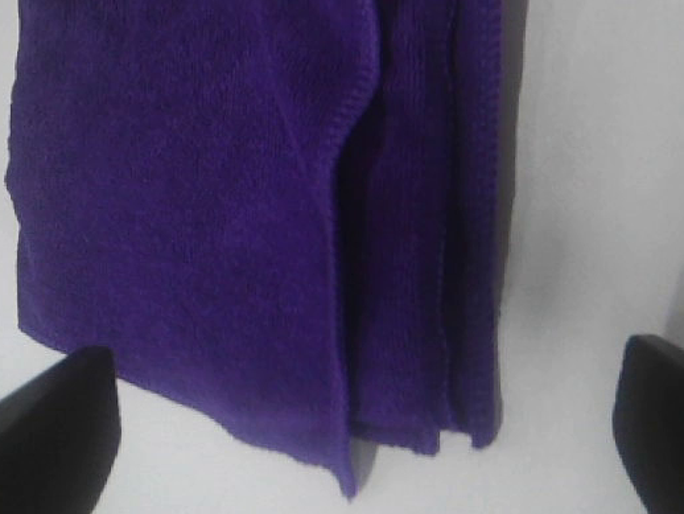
| pixel [483, 196] distance from lens | 14.7 cm |
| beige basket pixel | not visible |
